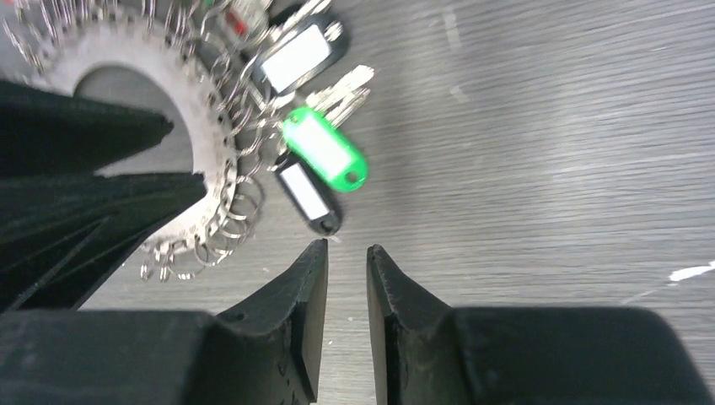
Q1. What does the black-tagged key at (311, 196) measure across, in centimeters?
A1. Close to 1.9 cm.

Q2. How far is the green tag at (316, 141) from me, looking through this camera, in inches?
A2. Depth: 6.8 in.

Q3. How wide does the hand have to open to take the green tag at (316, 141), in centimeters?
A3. About 2.2 cm.

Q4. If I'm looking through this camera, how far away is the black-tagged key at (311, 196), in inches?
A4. It's roughly 7.3 in from the lens.

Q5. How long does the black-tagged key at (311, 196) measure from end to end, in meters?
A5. Roughly 0.048 m at its longest.

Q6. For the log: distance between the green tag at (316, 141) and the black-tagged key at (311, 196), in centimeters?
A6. Around 2.8 cm, point to point.

